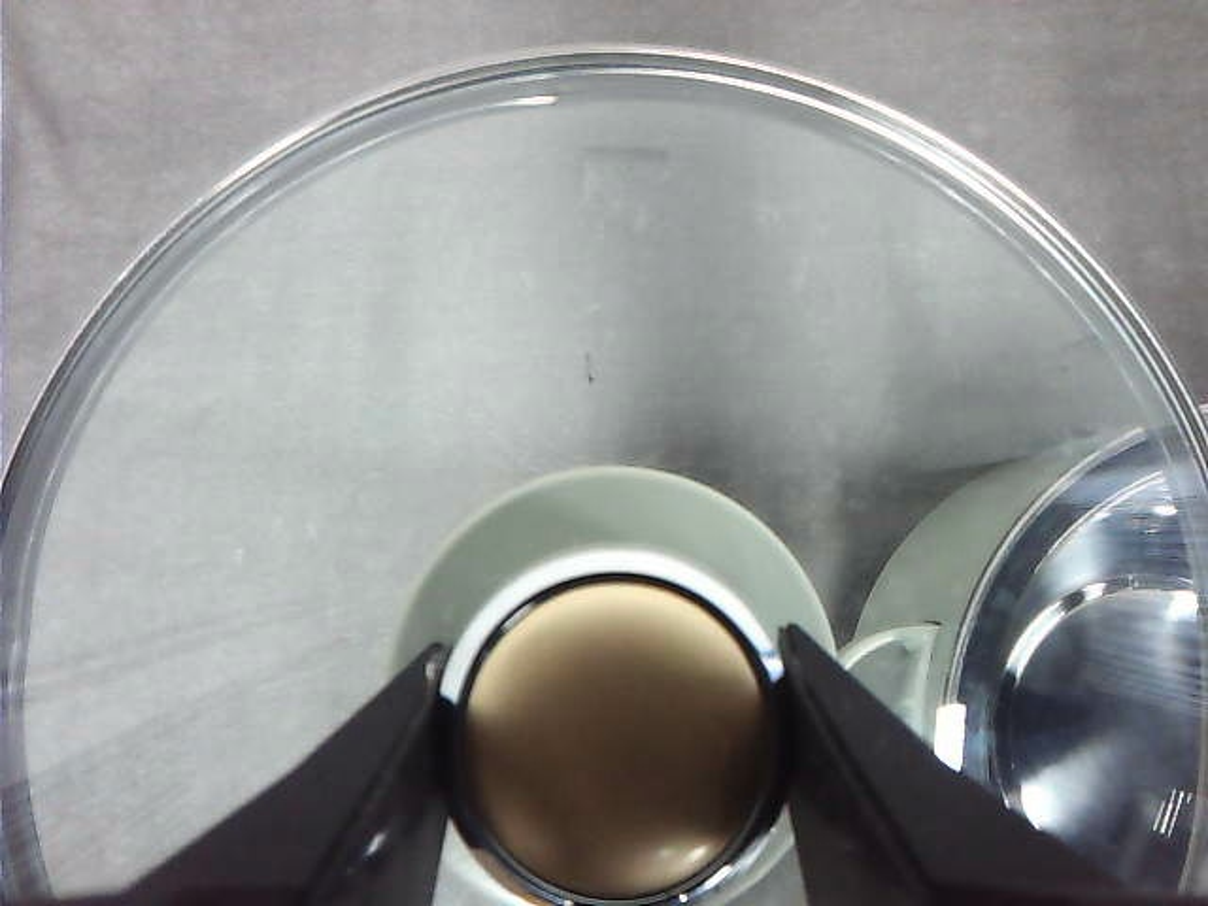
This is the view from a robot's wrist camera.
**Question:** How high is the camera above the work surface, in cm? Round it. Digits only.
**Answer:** 42

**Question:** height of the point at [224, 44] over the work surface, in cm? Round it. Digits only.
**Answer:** 0

